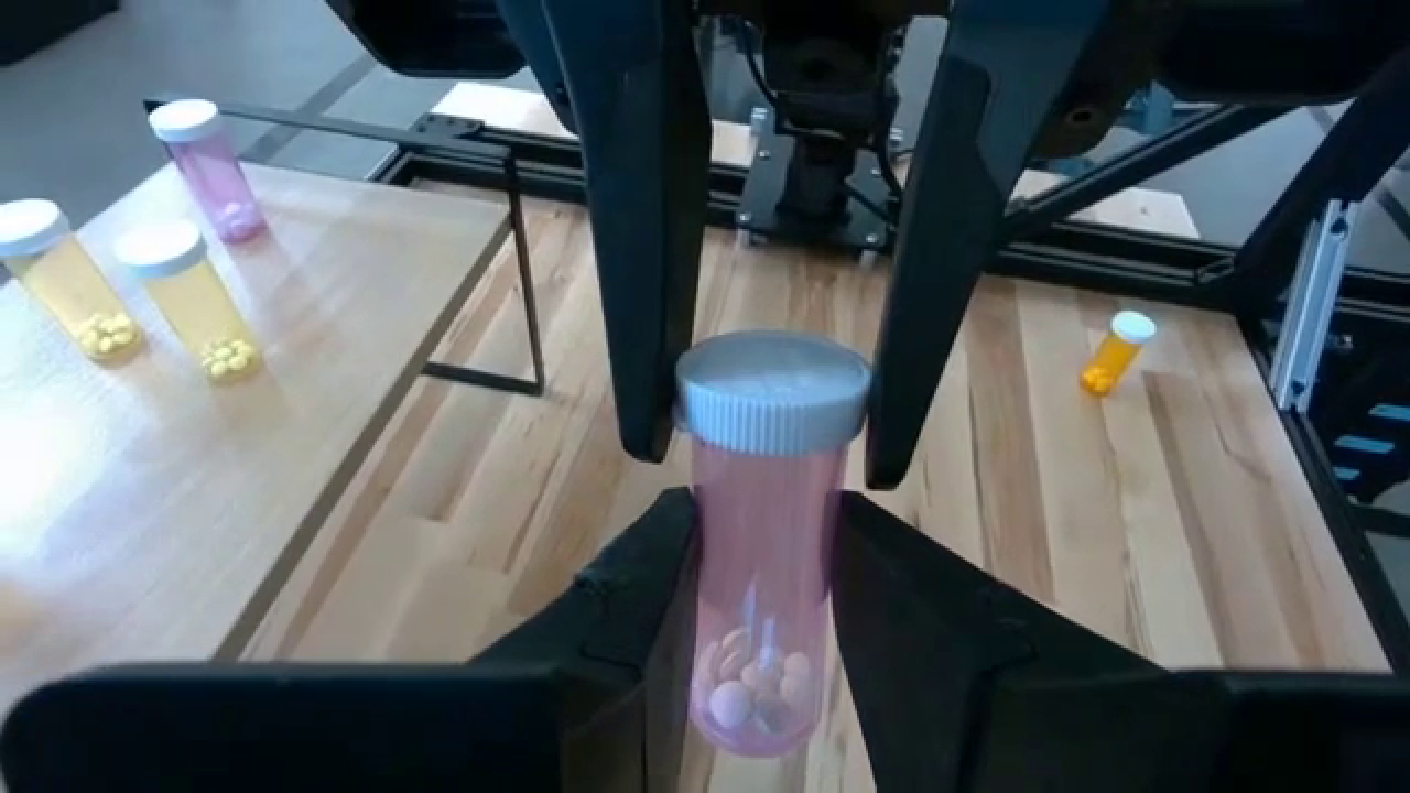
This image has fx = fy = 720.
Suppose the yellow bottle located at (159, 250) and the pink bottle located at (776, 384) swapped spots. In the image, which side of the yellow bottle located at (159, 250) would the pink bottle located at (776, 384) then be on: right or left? Left
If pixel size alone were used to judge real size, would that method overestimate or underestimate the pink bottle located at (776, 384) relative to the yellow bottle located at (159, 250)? Overestimate
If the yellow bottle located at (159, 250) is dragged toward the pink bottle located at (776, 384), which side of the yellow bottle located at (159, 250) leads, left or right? Right
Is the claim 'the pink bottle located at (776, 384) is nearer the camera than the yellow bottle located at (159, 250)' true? Yes
